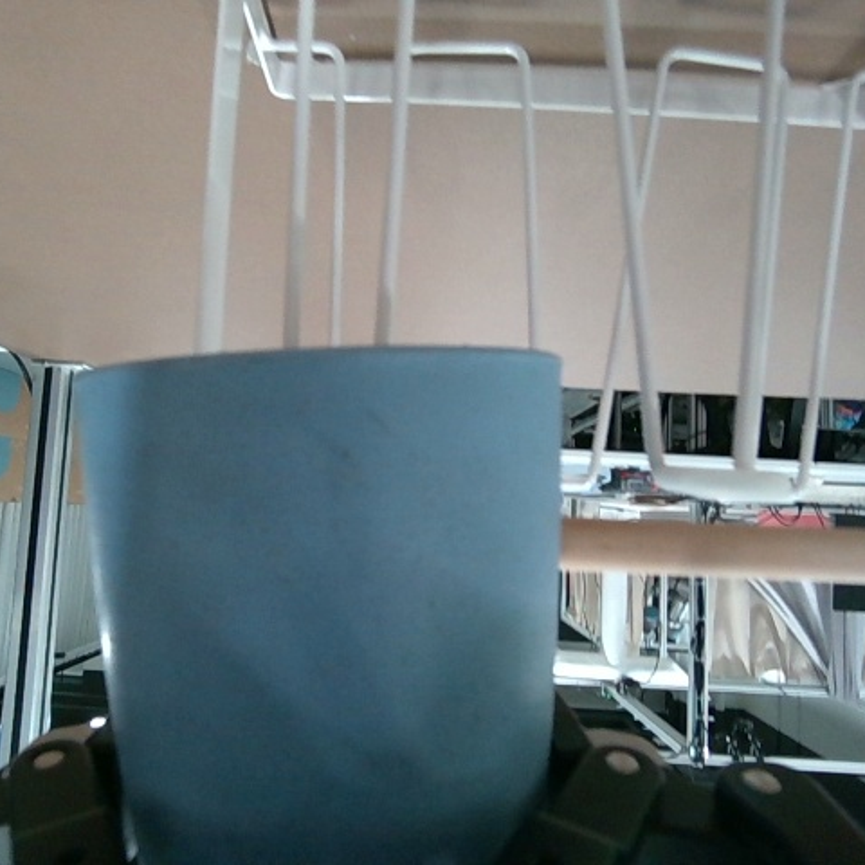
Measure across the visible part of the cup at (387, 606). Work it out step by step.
Real span ≈ 7.0 cm
Edges: (100, 606), (555, 606)
Span in pixels = 555 - 100 = 455 px
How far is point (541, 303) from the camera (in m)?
0.534
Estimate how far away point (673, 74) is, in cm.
25.7
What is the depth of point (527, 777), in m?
0.106
